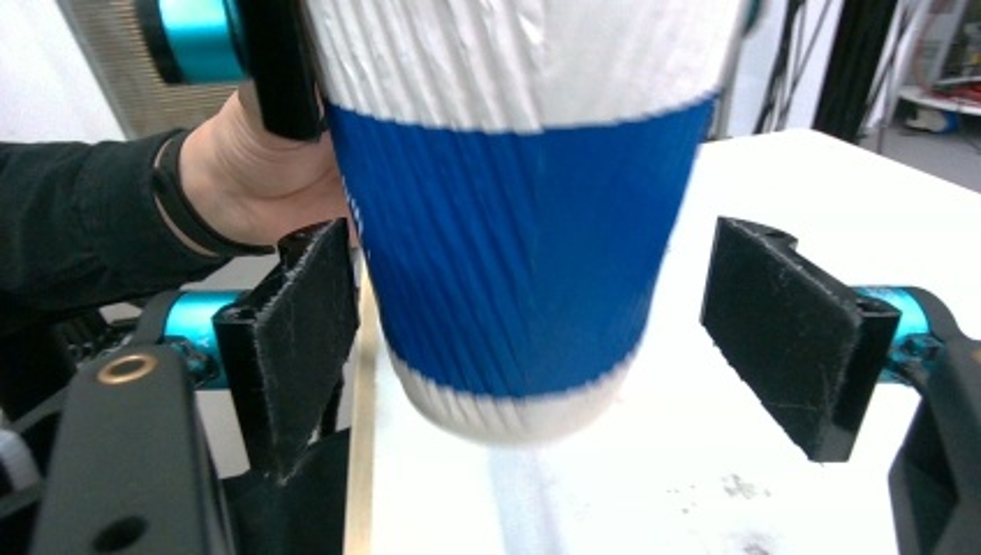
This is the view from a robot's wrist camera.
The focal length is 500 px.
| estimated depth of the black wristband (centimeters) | 22.5 |
